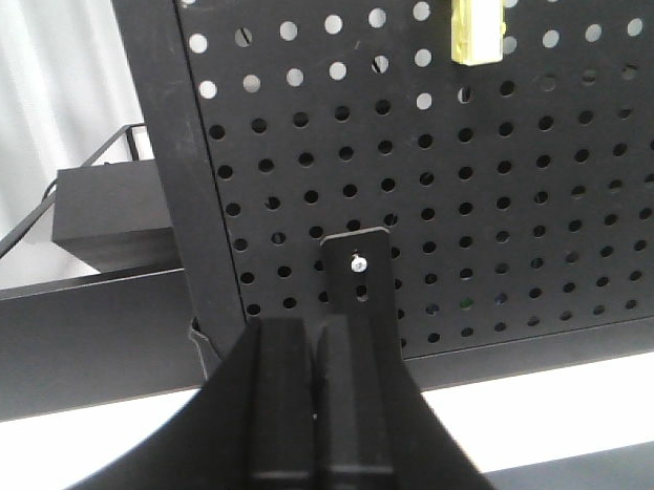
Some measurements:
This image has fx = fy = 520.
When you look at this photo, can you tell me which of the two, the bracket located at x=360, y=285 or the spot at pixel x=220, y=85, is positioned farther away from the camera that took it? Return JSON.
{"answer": "bracket located at x=360, y=285"}

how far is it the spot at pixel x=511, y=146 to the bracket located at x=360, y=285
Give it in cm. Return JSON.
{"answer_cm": 8.6}

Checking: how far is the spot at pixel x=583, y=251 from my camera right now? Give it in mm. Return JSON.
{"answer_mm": 235}

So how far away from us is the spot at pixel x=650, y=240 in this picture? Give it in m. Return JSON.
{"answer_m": 0.238}

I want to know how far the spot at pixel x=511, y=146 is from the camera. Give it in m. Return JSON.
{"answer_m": 0.210}

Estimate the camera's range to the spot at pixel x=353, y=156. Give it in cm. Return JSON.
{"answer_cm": 20.4}

